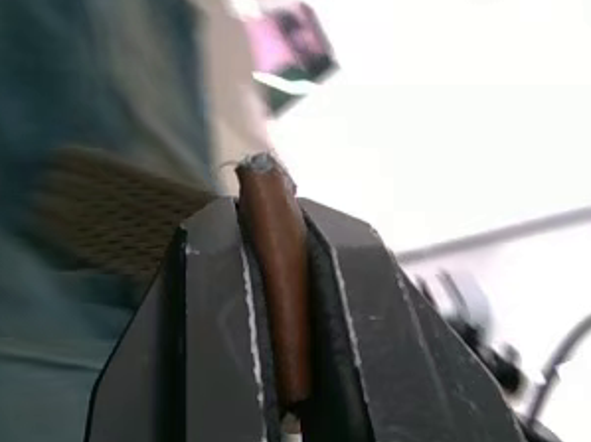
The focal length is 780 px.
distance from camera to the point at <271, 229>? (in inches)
3.2 in.

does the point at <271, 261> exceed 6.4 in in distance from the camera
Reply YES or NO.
NO.

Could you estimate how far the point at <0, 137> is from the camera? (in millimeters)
247 mm.

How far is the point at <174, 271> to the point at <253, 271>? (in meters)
0.008 m.

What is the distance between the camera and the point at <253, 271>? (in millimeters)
78 mm.

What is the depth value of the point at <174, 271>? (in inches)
3.0 in.

